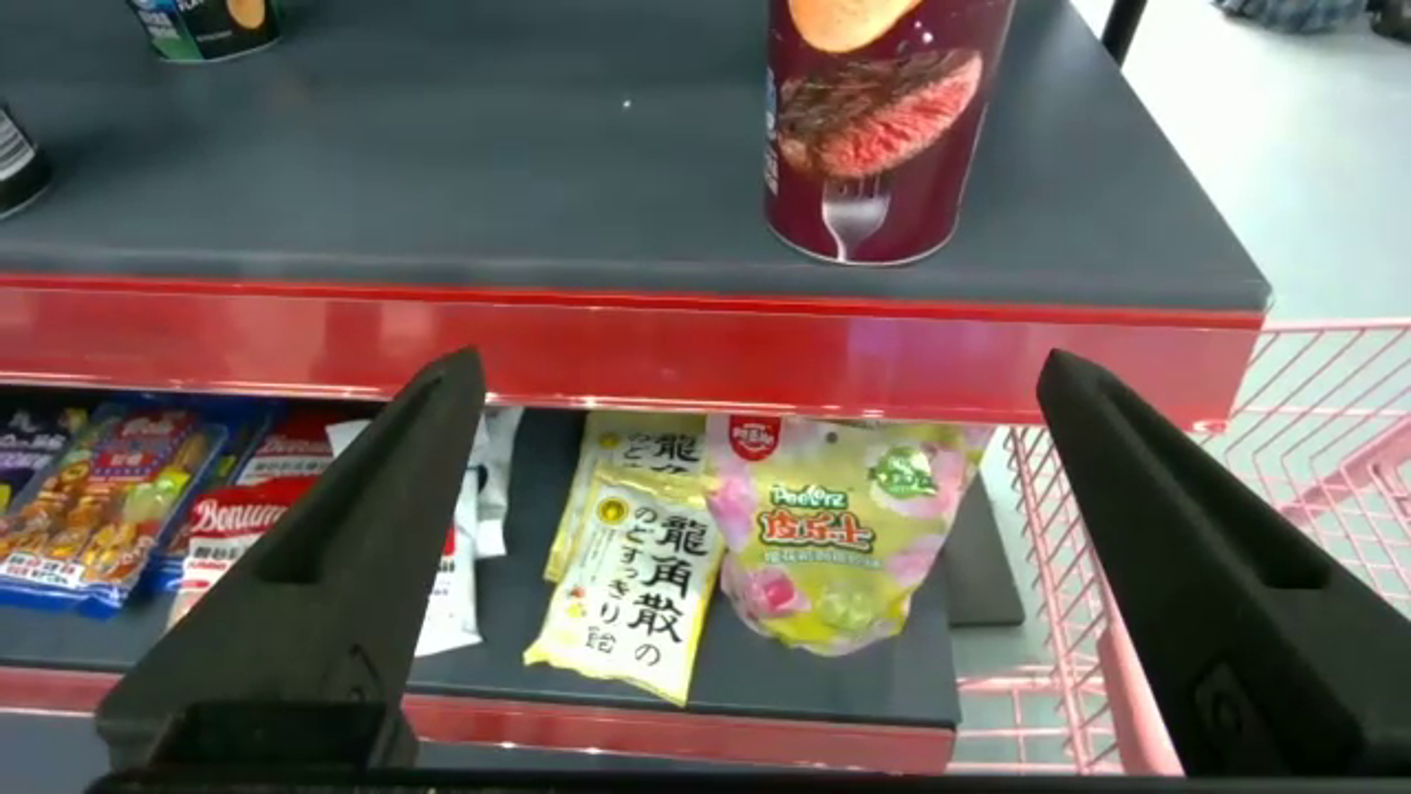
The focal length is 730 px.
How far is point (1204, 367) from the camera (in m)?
0.223
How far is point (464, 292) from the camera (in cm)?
23.3
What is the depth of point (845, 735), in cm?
53.9
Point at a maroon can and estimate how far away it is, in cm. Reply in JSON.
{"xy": [885, 65], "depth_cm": 18.3}
